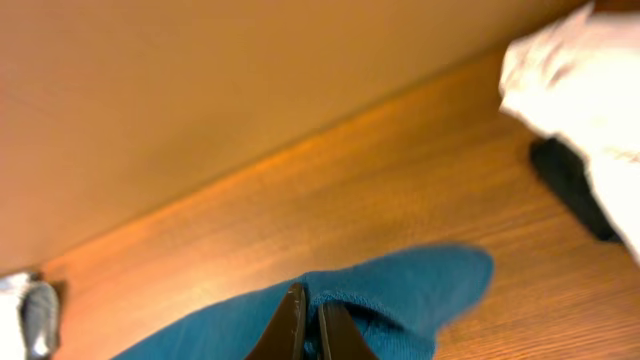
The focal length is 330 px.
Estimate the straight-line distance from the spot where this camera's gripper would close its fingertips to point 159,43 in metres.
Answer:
0.311

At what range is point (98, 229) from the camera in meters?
0.597

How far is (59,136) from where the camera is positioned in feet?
1.224

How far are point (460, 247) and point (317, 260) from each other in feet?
0.608

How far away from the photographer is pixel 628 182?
333 millimetres

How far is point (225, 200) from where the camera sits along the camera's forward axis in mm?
549

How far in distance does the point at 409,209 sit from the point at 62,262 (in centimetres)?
67.3

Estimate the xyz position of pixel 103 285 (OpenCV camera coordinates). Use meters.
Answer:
(-0.382, 0.191, 0.576)

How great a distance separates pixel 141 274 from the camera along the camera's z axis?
554mm

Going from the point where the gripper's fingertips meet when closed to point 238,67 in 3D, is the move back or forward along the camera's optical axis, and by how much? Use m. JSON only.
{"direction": "forward", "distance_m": 0.271}

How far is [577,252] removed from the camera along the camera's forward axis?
34.8cm

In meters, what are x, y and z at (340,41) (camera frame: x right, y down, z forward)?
(0.028, -0.161, 0.378)

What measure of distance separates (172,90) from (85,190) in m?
0.246

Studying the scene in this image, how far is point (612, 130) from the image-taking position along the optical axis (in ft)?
1.163

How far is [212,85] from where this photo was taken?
378 millimetres

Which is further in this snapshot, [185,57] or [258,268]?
[258,268]

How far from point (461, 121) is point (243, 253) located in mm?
373

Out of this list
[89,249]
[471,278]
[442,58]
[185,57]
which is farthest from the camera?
[89,249]

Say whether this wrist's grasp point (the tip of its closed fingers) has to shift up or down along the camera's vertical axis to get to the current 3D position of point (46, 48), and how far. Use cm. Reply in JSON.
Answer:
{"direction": "up", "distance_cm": 14.9}

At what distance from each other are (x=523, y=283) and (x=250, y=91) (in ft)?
1.271

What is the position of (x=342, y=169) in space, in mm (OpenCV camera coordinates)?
(39, -14, 492)

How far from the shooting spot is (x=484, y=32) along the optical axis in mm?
440

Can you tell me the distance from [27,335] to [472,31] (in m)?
0.856

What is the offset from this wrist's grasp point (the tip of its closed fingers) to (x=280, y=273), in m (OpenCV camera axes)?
(-0.052, 0.100, 0.368)

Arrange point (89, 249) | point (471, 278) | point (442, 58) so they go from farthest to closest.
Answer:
point (89, 249) → point (442, 58) → point (471, 278)

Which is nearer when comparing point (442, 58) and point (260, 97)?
point (260, 97)

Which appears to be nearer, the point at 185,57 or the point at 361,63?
the point at 185,57
